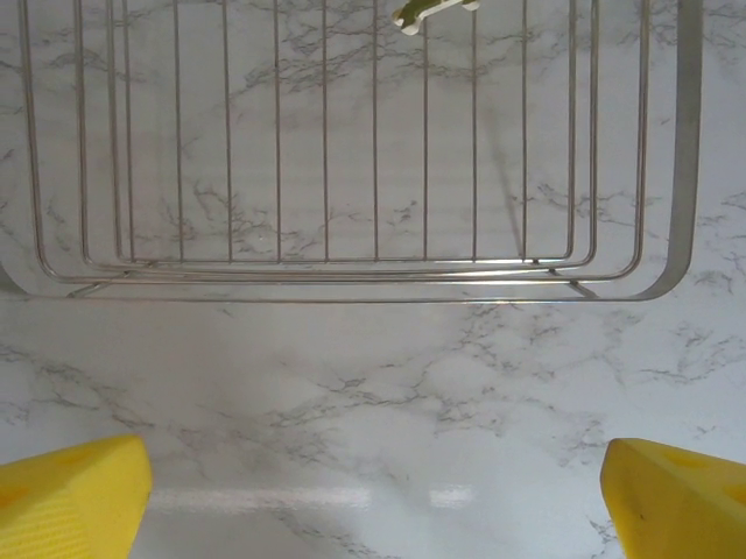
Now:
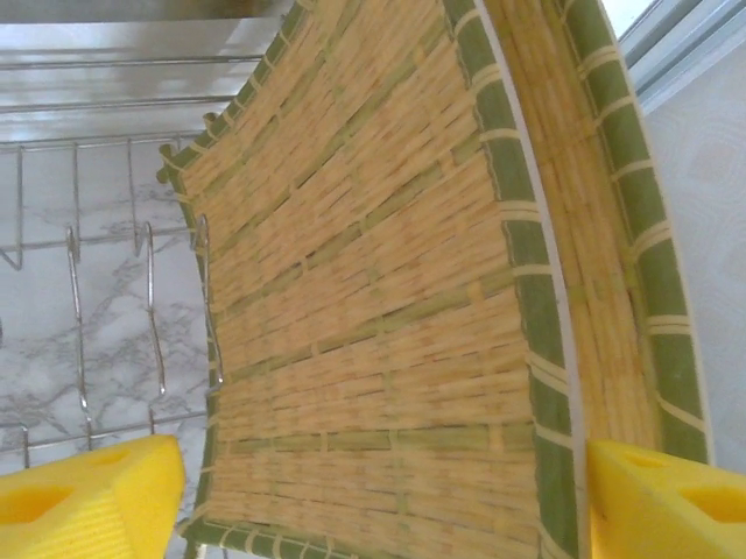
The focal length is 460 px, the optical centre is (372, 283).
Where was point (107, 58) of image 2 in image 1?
out of view
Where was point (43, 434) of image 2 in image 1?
out of view
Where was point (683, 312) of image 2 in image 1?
out of view
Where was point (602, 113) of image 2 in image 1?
out of view
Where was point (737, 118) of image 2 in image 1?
out of view
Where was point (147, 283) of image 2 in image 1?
out of view
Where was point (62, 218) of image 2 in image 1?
out of view
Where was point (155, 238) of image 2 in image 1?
out of view
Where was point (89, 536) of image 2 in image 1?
on the gripper
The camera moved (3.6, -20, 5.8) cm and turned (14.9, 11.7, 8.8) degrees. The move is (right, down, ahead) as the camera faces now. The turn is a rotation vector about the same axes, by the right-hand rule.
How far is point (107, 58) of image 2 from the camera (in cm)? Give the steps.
In image 1: out of view, so can't triangulate
Depth by eye ≈ 23.5 cm
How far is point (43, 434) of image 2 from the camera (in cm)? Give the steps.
In image 1: out of view, so can't triangulate
Depth by eye ≈ 25.9 cm
